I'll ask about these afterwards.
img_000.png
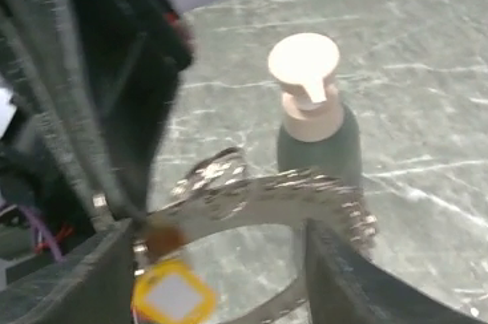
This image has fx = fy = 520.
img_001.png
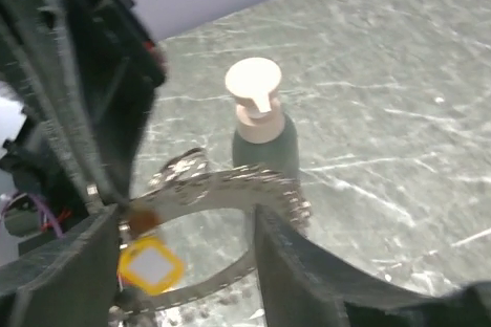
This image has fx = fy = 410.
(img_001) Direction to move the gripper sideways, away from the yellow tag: right.
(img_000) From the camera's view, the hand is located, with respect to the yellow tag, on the right.
